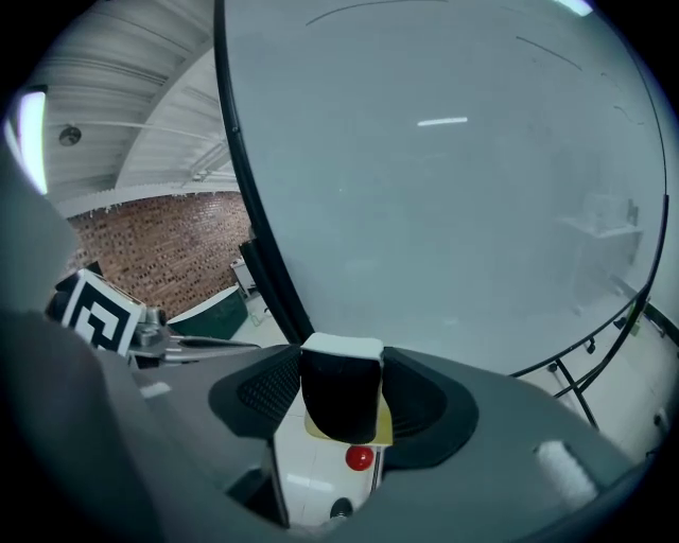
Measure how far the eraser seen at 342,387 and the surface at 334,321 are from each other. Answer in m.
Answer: About 0.102 metres, straight-line.
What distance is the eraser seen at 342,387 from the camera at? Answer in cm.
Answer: Estimated at 8.1 centimetres.
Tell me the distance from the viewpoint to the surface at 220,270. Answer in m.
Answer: Roughly 2.787 metres from the viewpoint.
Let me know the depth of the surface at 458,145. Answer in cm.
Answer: Around 8.3 centimetres.
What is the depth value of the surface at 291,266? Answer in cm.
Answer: The surface at 291,266 sits about 16.2 centimetres away.
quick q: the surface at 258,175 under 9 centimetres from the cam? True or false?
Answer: false
